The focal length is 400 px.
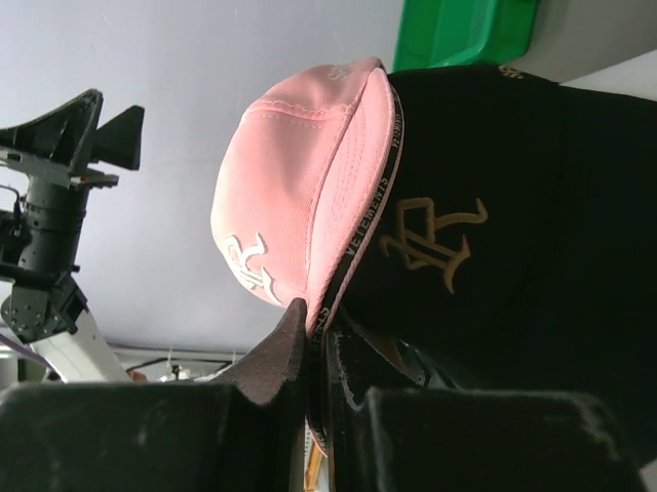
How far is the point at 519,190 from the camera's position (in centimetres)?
18.0

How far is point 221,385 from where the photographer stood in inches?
1.36

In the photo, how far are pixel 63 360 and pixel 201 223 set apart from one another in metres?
0.384

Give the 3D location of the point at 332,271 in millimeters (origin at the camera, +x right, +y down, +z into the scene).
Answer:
(1, 6, 110)

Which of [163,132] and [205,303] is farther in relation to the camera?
[205,303]

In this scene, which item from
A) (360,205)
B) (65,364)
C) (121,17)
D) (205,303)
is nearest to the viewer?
(360,205)

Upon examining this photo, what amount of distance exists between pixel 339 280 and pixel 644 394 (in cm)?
14.8

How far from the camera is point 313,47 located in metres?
0.730

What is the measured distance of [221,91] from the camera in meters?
0.726

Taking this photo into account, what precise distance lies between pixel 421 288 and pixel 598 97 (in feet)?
0.444

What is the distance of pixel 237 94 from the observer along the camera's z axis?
73.3cm

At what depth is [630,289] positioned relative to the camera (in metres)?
0.168

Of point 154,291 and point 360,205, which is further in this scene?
point 154,291

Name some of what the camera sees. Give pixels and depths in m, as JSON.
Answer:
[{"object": "pink cap", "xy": [293, 195], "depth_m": 0.147}, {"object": "gold logo", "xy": [454, 219], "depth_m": 0.175}]

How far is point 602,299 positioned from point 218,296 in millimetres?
805

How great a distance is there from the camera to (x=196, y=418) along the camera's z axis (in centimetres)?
3.2

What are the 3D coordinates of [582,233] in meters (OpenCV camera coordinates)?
(0.113, -0.007, 0.177)

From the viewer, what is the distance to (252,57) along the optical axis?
2.345 feet
